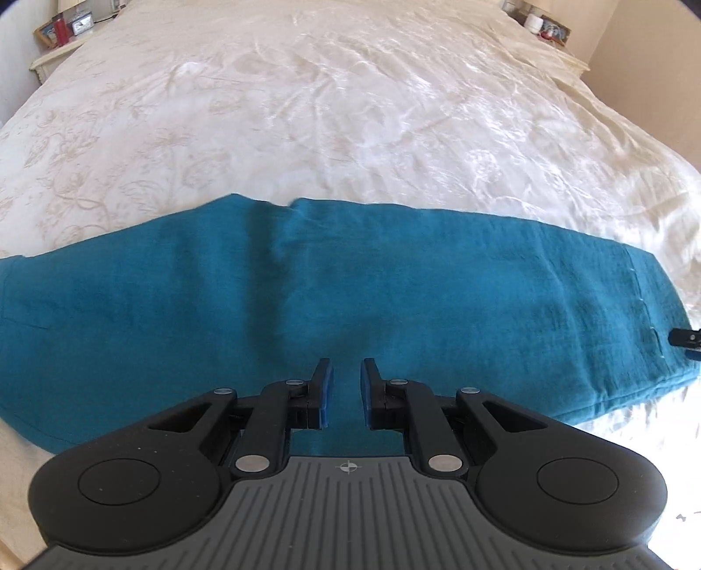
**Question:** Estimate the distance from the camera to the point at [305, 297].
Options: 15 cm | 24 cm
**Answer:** 24 cm

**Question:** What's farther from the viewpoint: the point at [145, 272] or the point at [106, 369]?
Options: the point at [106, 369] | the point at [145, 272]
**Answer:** the point at [145, 272]

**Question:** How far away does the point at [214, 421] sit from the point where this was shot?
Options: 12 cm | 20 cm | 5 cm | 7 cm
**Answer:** 7 cm

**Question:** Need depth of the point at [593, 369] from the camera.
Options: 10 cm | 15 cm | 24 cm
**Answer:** 24 cm

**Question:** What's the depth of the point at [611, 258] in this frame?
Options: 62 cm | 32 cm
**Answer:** 32 cm

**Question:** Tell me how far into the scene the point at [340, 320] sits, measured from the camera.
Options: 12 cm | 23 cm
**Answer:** 23 cm

